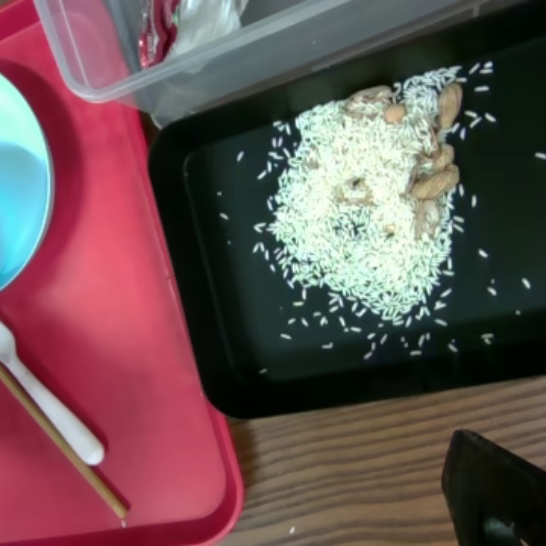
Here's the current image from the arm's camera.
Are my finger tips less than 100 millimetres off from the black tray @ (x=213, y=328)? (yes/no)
No
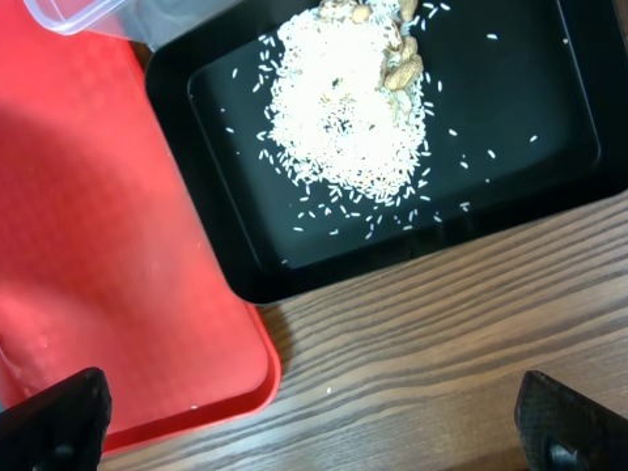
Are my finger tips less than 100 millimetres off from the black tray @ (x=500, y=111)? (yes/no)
No
